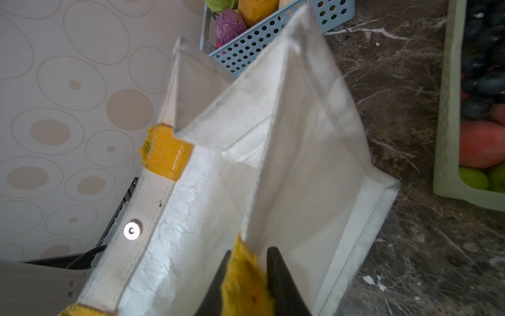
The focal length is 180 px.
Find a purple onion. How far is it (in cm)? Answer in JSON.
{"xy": [230, 26], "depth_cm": 30.6}
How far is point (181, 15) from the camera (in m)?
0.445
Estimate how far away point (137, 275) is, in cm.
17.0
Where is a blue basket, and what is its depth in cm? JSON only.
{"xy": [241, 50], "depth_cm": 34.2}
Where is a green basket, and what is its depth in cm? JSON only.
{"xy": [448, 166], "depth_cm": 13.3}
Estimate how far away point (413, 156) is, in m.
0.210
